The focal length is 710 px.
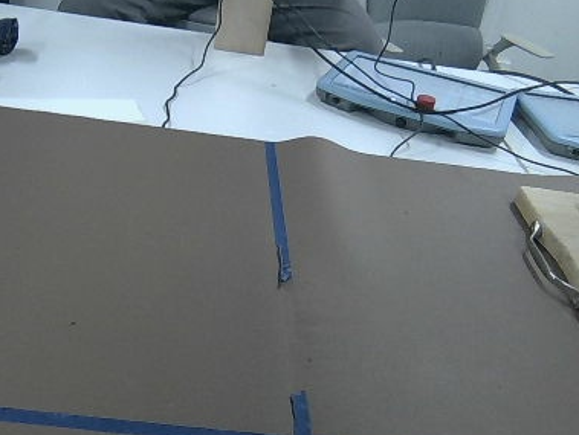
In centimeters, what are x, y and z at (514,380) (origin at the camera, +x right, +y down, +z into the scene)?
(14.6, 10.7, 47.9)

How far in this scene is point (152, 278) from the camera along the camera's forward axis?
49.7 centimetres

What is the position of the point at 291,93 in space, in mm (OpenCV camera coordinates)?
(2, -200, 1160)

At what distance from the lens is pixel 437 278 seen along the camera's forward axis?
0.57m

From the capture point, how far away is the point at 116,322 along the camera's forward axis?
45.0 cm

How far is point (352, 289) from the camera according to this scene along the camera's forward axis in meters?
0.53

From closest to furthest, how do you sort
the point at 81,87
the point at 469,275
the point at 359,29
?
the point at 469,275 → the point at 81,87 → the point at 359,29

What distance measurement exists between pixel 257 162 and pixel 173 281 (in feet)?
0.71

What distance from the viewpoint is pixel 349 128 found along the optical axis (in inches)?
42.31

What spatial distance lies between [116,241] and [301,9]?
108.1 cm

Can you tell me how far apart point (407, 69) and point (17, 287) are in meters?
0.94

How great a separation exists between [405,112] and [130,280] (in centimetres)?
69.7

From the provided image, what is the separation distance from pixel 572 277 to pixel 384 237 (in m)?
0.15

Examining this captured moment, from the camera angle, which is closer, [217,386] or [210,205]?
[217,386]

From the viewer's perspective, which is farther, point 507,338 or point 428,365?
point 507,338

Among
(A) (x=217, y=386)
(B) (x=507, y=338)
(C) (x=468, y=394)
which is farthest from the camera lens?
(B) (x=507, y=338)

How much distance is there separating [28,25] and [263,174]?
77.5cm

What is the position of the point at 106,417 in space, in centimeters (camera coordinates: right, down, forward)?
(-10.1, 11.1, 38.2)

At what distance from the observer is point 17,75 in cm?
102.7

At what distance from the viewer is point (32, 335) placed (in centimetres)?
42.5

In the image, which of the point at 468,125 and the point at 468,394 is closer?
the point at 468,394

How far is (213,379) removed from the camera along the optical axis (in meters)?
0.42

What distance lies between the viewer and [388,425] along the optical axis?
42.1 cm
